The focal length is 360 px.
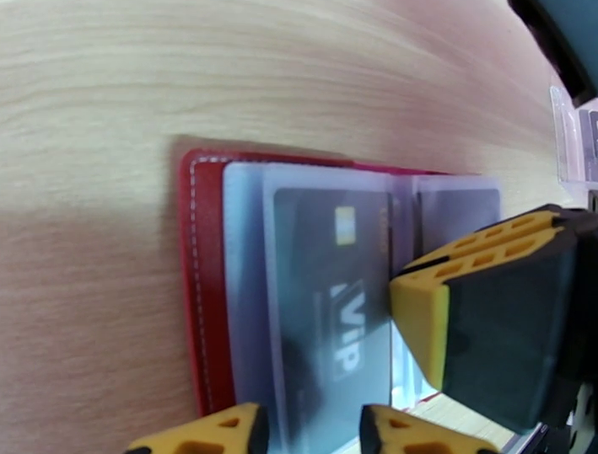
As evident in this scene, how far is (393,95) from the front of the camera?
0.440ft

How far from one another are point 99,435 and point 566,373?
0.132 m

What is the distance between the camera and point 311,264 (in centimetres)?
10.2

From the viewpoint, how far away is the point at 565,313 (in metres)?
0.065

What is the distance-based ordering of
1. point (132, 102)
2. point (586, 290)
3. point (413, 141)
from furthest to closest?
point (413, 141), point (132, 102), point (586, 290)

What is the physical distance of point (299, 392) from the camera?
98mm

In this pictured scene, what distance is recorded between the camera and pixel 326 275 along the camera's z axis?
105 mm

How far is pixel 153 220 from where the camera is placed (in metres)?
0.087

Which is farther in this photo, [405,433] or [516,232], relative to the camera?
[516,232]

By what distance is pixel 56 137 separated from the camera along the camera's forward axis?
0.236ft

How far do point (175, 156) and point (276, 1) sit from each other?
0.068 meters

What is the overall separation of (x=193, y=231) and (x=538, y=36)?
12.0 cm

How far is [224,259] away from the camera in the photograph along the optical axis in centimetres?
9.2

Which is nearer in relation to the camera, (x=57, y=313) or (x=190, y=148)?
(x=57, y=313)

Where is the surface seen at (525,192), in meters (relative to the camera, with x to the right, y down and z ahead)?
(0.155, -0.026, 0.206)

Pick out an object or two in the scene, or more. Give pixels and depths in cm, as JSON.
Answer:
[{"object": "red card holder", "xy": [199, 276], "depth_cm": 9.1}]

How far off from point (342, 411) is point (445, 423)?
0.298 feet

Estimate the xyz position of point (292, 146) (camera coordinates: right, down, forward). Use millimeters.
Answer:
(-2, -25, 109)
